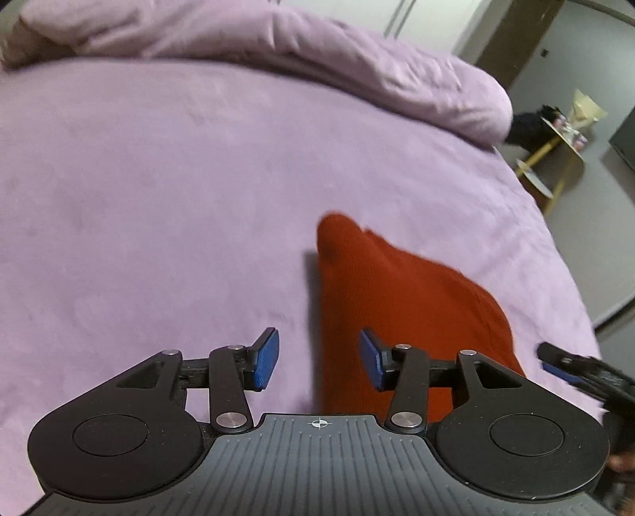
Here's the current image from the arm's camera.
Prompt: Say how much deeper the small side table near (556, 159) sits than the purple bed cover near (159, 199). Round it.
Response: 133 centimetres

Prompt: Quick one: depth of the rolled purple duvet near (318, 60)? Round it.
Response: 57 centimetres

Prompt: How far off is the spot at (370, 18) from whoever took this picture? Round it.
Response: 144 centimetres

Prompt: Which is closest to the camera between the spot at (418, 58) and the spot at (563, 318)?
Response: the spot at (563, 318)

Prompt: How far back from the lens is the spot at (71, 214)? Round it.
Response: 24 centimetres

